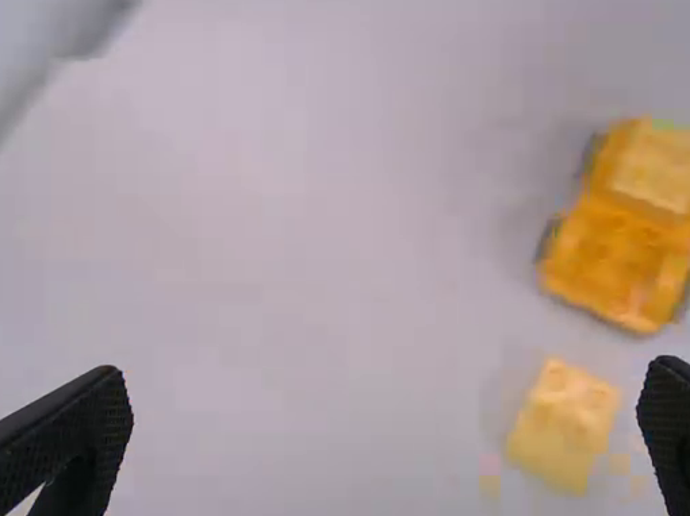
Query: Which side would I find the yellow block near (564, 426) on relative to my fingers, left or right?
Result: Right
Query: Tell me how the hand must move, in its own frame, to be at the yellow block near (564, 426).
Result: Right 7.3 cm, then down 10.3 cm, then forward 8.0 cm
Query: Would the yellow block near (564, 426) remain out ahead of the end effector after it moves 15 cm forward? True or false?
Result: False
